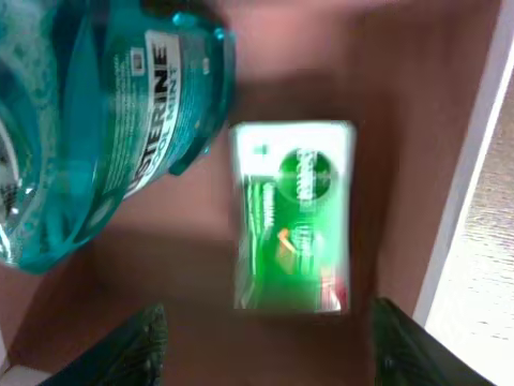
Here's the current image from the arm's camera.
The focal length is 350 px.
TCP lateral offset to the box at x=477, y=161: 0.067 m to the right
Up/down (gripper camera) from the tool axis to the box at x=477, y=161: up
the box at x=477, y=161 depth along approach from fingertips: 0.030 m
